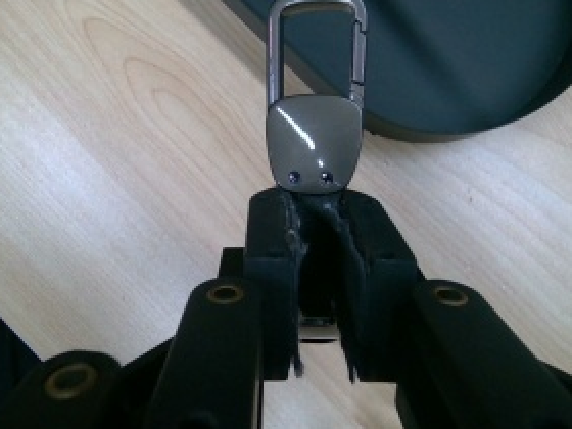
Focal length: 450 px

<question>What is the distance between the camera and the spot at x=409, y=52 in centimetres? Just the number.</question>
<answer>22.4</answer>
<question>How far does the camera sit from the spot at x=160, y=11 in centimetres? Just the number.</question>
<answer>22.3</answer>
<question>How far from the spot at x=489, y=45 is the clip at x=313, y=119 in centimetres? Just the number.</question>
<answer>19.0</answer>
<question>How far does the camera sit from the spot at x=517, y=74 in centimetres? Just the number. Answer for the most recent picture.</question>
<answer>22.4</answer>
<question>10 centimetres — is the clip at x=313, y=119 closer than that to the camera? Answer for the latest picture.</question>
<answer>yes</answer>
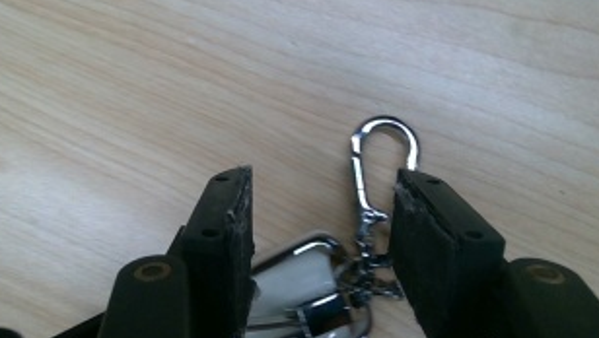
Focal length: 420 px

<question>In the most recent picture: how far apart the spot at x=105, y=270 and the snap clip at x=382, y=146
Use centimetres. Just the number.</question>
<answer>9.9</answer>
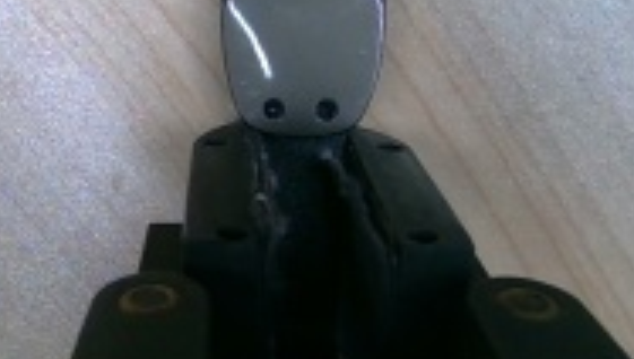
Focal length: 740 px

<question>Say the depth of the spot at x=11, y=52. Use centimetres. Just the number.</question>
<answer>9.7</answer>
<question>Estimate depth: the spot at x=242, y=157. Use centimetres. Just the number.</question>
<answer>8.1</answer>
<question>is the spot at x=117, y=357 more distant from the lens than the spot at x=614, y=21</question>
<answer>no</answer>
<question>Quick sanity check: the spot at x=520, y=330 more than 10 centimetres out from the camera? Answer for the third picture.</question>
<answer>no</answer>
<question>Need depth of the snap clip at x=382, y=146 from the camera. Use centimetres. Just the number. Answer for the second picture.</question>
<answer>13.8</answer>
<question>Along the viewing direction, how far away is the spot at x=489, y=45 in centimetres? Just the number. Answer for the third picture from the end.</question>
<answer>22.4</answer>
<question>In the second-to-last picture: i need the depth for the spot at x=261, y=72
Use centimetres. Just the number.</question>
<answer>13.8</answer>
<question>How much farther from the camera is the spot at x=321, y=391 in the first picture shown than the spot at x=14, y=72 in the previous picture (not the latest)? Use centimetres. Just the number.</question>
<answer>8.8</answer>
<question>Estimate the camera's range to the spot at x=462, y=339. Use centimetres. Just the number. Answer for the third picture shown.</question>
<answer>7.1</answer>
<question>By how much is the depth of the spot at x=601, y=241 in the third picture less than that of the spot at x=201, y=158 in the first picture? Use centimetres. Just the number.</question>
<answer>10.9</answer>
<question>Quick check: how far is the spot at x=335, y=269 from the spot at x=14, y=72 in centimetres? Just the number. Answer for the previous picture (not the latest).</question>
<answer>12.2</answer>
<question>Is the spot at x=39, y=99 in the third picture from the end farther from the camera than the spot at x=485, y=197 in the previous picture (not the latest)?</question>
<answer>yes</answer>
